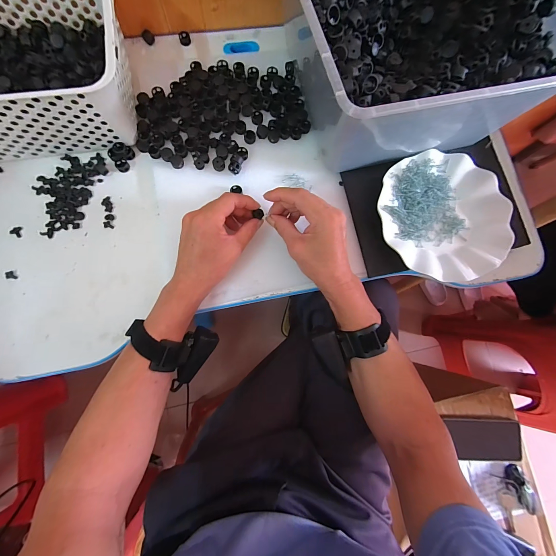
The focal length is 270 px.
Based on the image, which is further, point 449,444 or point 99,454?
point 449,444

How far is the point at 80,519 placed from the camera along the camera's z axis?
9.33 inches

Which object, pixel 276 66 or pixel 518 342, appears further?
pixel 518 342

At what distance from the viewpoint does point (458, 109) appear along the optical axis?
0.36 meters

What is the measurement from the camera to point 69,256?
365 mm

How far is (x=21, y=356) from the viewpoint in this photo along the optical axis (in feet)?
1.12

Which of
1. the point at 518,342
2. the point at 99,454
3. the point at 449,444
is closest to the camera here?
the point at 99,454

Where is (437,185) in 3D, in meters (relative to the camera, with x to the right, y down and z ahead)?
(0.225, -0.131, 0.385)

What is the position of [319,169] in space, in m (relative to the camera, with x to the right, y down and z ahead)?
(0.060, -0.158, 0.399)

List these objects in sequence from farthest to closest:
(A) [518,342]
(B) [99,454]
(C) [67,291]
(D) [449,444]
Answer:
(A) [518,342], (C) [67,291], (D) [449,444], (B) [99,454]

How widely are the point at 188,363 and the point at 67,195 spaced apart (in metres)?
0.28

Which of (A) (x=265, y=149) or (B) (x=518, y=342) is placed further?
(B) (x=518, y=342)

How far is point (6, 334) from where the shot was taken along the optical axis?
0.35 metres

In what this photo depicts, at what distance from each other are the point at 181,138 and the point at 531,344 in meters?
0.90

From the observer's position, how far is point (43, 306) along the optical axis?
0.35 m

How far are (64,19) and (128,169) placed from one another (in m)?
0.22

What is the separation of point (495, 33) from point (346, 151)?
0.20m

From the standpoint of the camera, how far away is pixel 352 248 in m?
0.39

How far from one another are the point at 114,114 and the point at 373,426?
0.51 meters

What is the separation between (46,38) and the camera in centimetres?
36.9

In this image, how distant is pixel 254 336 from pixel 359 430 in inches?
43.43

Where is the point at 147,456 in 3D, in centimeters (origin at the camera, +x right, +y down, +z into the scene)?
(-14.5, 19.8, 30.4)

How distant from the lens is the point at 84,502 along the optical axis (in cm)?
24.6
